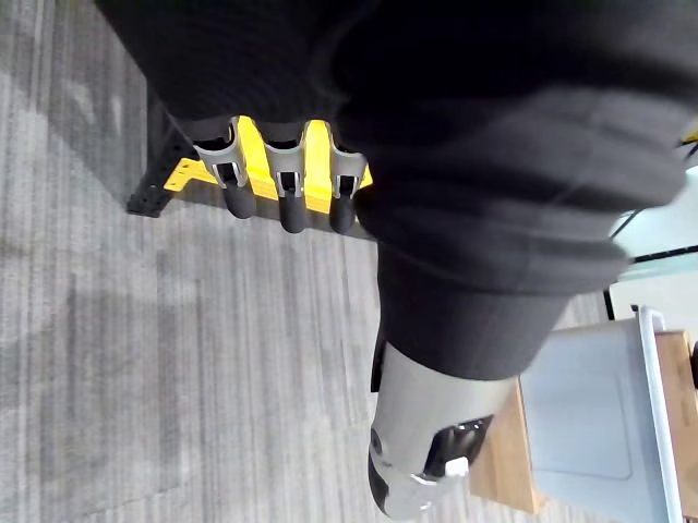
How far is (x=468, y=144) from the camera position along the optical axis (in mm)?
52

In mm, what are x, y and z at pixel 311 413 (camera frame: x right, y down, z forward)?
(-91, 280, 650)

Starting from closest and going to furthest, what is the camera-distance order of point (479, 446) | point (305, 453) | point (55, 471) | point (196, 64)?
point (196, 64) → point (479, 446) → point (55, 471) → point (305, 453)

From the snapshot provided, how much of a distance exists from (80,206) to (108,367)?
0.230 meters

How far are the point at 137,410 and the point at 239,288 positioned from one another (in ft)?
0.761

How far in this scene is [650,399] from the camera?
2.509 feet

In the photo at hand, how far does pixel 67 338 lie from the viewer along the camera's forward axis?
44.0 cm

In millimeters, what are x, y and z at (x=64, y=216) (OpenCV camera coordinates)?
(-402, -75, 455)

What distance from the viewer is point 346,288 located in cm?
76.9

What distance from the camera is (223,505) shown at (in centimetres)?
52.1

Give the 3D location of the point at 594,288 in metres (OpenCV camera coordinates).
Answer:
(0.048, 0.003, 0.067)

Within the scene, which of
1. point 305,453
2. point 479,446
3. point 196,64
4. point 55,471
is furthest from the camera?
point 305,453

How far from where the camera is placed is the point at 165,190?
478mm

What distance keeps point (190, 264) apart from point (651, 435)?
1060mm

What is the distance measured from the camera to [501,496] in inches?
40.79

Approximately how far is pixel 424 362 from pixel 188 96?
0.083 meters

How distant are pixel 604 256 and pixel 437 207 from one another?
0.036 m

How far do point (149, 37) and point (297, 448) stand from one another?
67.5 centimetres

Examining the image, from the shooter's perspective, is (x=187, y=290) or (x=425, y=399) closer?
(x=425, y=399)

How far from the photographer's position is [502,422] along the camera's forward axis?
104.4 cm

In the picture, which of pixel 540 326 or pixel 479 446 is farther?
pixel 479 446

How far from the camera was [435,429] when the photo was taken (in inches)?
3.57

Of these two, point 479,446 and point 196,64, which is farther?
point 479,446
